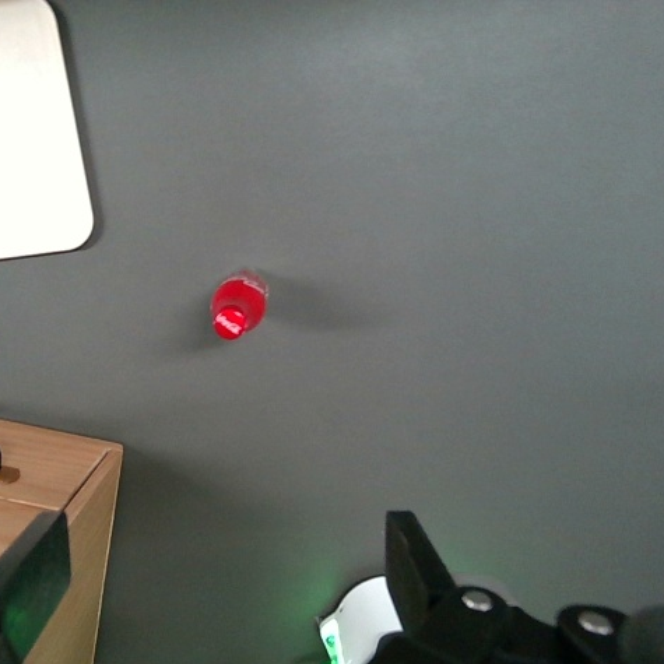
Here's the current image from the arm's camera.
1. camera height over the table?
604 mm
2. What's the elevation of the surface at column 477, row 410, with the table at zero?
0 mm
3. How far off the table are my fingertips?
466 mm
